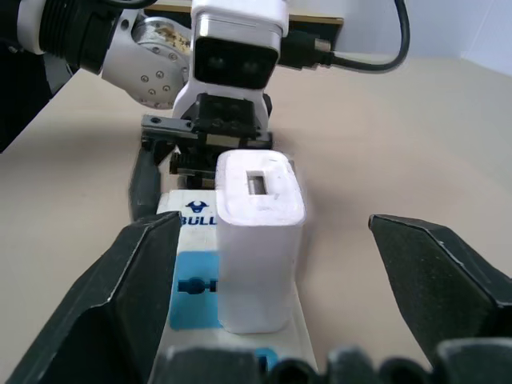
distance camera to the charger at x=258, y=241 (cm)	9.4
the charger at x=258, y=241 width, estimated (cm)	2.5
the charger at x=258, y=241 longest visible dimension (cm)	6.6
